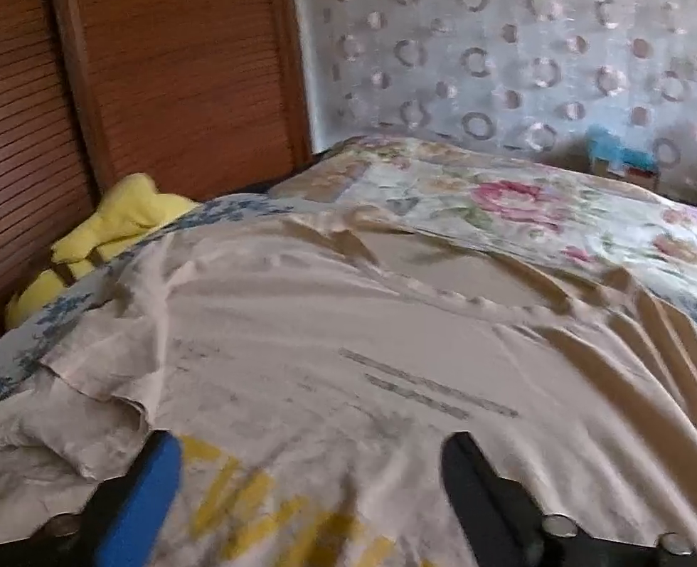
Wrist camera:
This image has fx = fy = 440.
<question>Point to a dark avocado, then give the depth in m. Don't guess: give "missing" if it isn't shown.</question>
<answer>missing</answer>
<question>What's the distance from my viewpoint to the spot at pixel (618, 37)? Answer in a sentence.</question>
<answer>The distance between the lens and the spot at pixel (618, 37) is 1.4 meters.</answer>
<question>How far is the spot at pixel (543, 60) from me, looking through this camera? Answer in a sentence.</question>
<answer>In camera coordinates, the spot at pixel (543, 60) has a depth of 1.6 meters.</answer>
